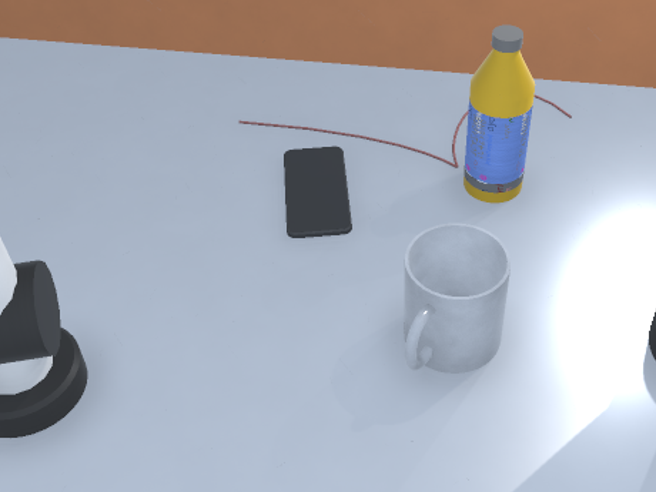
<question>Is the spot at pixel [582, 60] located more distant from the camera compared to the phone at [315, 193]?</question>
<answer>Yes</answer>
<question>Measured from the camera, is the mug at [447, 320] farther than the spot at pixel [491, 170]?</question>
<answer>No</answer>
<question>How distant is the mug at [447, 320] from the bottle at [499, 120] (mm)? Roughly is fine. Write numbers in words.</question>
<answer>Two hundred thirty-nine millimetres</answer>
<question>distance camera the bottle at [499, 120]
Give it in mm. Roughly is fine. Write numbers in words.</question>
<answer>Eight hundred sixty-five millimetres</answer>
<question>need distance the spot at pixel [429, 332] to the phone at [315, 193]
Give it in mm. Roughly is fine. Write numbers in words.</question>
<answer>Two hundred sixty-one millimetres</answer>
<question>What's the distance from my viewpoint to the spot at pixel [428, 153] (mm)? Roughly is fine. Write numbers in words.</question>
<answer>One thousand five millimetres</answer>
